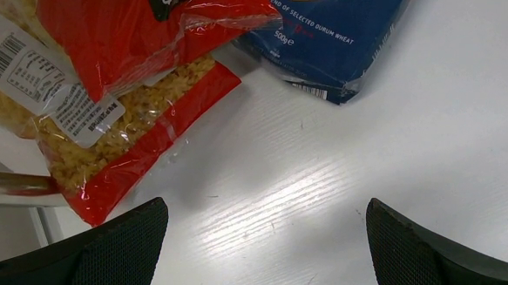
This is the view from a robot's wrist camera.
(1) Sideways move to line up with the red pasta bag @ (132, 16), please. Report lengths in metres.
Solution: Looks like 0.091 m to the left.
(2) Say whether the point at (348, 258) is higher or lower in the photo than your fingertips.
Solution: In the photo, the point at (348, 258) appears lower than the fingertips.
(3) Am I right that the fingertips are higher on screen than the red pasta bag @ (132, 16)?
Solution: No.
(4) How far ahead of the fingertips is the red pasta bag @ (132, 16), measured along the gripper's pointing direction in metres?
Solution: About 0.135 m, forward only.
